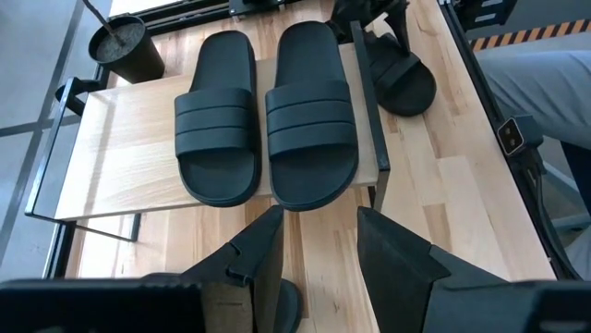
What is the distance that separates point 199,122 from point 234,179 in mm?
71

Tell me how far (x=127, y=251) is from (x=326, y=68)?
42.9cm

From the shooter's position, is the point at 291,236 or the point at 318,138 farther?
the point at 291,236

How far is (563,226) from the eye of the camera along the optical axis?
96.2 centimetres

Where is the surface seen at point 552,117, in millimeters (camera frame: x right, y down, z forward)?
(595, -119, 689)

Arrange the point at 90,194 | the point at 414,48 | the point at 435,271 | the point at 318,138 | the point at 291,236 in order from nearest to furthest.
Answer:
the point at 435,271, the point at 318,138, the point at 90,194, the point at 291,236, the point at 414,48

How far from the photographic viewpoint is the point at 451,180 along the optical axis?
44.5cm

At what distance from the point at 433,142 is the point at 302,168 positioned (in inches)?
10.77

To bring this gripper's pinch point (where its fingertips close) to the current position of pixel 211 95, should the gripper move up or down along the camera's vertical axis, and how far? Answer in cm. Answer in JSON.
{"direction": "up", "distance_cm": 9.7}

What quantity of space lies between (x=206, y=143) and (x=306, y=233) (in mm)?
217

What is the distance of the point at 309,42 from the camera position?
0.364 metres

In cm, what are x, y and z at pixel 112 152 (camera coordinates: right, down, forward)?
(-24.3, -2.2, 39.0)

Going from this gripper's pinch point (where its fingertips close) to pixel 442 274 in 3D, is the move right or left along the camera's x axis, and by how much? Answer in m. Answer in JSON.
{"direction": "right", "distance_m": 0.020}

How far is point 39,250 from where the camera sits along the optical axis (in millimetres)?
1530

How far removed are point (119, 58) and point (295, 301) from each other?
529 millimetres

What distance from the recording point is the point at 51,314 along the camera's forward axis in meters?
0.036

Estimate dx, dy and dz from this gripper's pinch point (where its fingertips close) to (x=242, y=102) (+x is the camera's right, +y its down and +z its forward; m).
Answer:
(-0.069, -0.090, 0.209)

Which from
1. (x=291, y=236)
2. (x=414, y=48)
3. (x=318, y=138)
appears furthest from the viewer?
(x=414, y=48)

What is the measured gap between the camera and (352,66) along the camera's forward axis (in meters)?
0.354

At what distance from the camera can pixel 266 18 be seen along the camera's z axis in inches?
25.99

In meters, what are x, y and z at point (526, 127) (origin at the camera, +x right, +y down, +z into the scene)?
(0.310, -0.057, 0.400)

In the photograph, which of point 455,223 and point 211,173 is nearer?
point 211,173

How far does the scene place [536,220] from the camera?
1.318ft

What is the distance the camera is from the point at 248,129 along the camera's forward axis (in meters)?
0.318

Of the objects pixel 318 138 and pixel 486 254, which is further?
pixel 486 254

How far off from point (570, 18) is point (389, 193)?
1.684m

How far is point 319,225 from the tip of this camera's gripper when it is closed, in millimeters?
351
